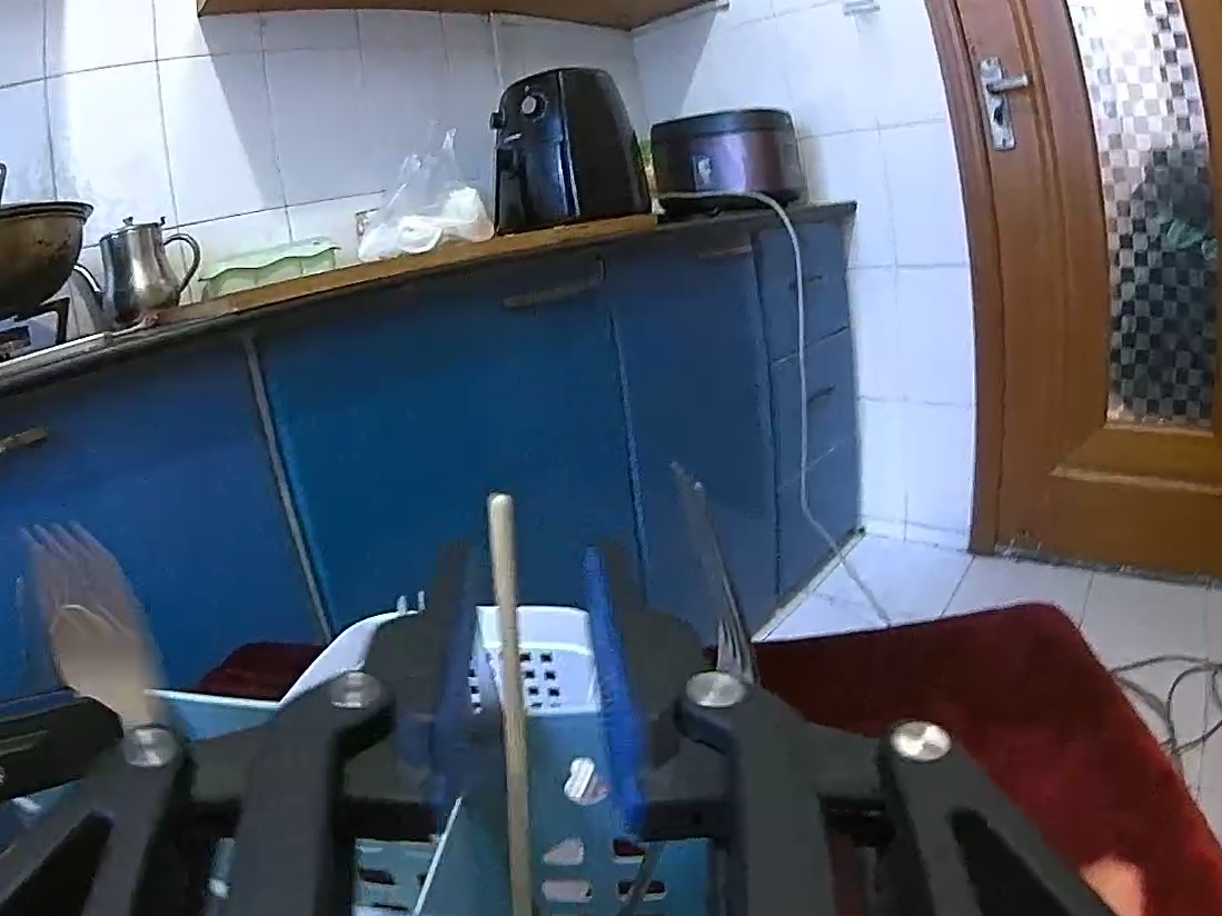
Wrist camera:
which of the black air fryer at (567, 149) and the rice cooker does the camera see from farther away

The rice cooker.

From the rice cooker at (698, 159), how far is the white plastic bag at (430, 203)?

About 57.4cm.

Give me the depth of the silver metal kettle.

About 85.3cm.

